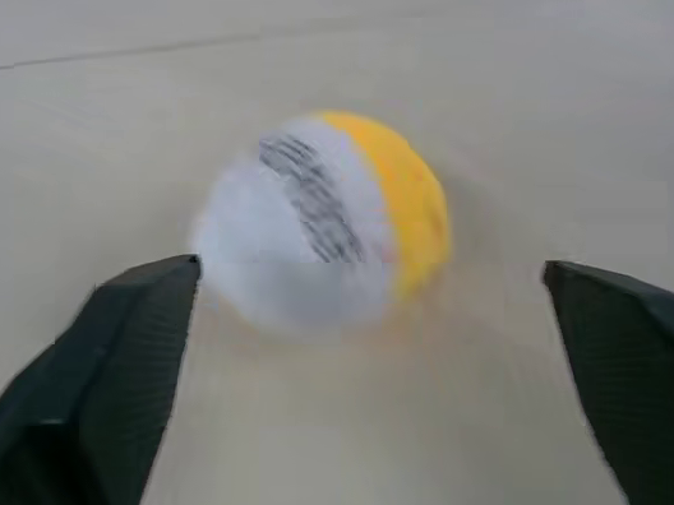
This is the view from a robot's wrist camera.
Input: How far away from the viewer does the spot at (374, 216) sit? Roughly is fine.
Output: approx. 6 inches
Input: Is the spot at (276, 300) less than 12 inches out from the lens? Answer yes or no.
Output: yes
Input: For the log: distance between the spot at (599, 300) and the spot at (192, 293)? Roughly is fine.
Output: approx. 3 inches
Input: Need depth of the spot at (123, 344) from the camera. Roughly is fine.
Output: approx. 3 inches
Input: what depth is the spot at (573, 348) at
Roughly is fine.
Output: approx. 4 inches
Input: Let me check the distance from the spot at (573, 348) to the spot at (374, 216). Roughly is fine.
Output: approx. 3 inches
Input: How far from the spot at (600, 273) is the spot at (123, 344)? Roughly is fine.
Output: approx. 3 inches
